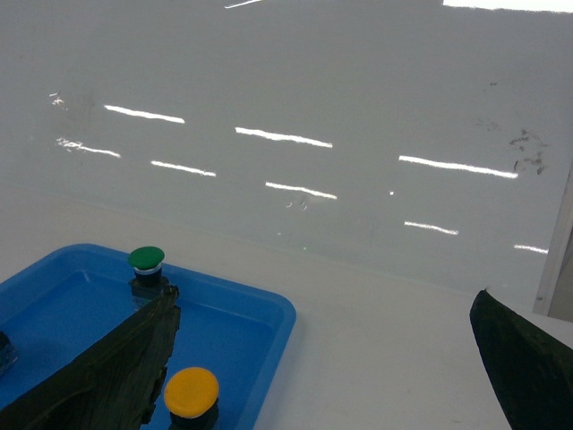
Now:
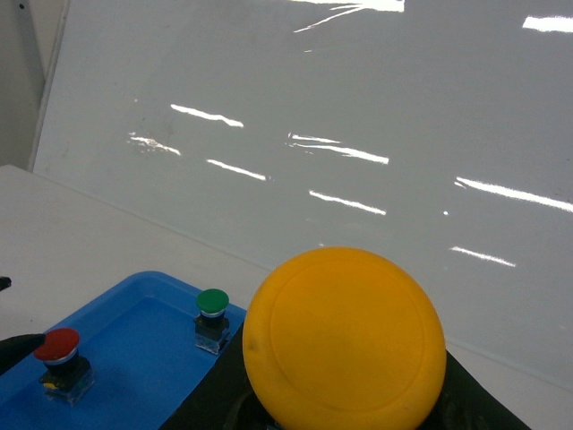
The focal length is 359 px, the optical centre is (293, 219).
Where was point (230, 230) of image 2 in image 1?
[168, 200]
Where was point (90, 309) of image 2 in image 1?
[8, 286]
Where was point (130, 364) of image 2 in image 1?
[60, 337]
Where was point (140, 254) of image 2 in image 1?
[68, 233]
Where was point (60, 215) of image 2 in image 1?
out of view
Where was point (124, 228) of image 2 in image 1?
[49, 210]
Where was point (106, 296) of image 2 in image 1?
[28, 271]
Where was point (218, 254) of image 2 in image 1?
[157, 226]
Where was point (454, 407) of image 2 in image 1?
on the gripper
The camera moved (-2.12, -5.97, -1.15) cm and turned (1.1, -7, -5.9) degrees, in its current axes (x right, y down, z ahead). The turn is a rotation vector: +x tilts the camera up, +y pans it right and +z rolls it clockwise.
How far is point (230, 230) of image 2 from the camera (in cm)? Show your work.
In image 1: (168, 200)
Lens distortion: small
With the camera's turn undone = (168, 200) rotated by (-1.1, 7, 5.9) degrees = (218, 197)
Disparity in y = 197 - 230 = -33 px
Pixels from centre = 197 - 219 = -22 px
Depth = (focal length * move down - pixels from centre * move ahead) / disparity = (359 * (-5.97) - (-22) * (-1.15)) / (-33) = (-2143.23 - 25.3) / (-33) = -2168.53 / (-33) = 65.7 cm
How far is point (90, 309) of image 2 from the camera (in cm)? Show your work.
In image 1: (8, 286)
Lens distortion: small
With the camera's turn undone = (8, 286) rotated by (-1.1, 7, 5.9) degrees = (68, 262)
Disparity in y = 262 - 309 = -47 px
Pixels from centre = 262 - 219 = 43 px
Depth = (focal length * move down - pixels from centre * move ahead) / disparity = (359 * (-5.97) - 43 * (-1.15)) / (-47) = (-2143.23 - (-49.45)) / (-47) = -2093.78 / (-47) = 44.5 cm
